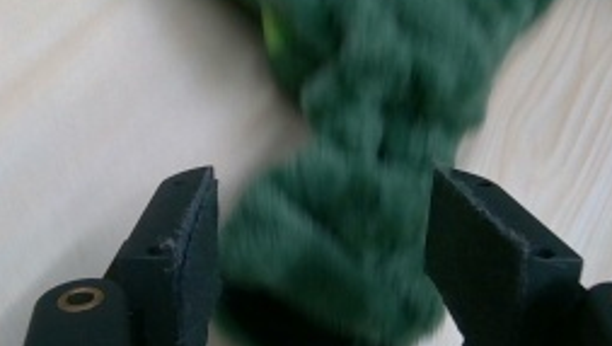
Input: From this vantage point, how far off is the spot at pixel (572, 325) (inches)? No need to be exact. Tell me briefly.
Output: The depth of the spot at pixel (572, 325) is 3 in.
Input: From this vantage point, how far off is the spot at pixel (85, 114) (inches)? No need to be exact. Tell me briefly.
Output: The depth of the spot at pixel (85, 114) is 6 in.
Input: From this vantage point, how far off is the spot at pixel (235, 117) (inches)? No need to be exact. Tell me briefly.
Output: The depth of the spot at pixel (235, 117) is 7 in.
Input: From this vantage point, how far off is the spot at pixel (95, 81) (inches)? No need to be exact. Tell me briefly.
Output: The depth of the spot at pixel (95, 81) is 6 in.
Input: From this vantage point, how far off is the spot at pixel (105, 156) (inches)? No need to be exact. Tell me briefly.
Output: The depth of the spot at pixel (105, 156) is 6 in.
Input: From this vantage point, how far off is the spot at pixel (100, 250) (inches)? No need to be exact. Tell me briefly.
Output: The depth of the spot at pixel (100, 250) is 6 in.
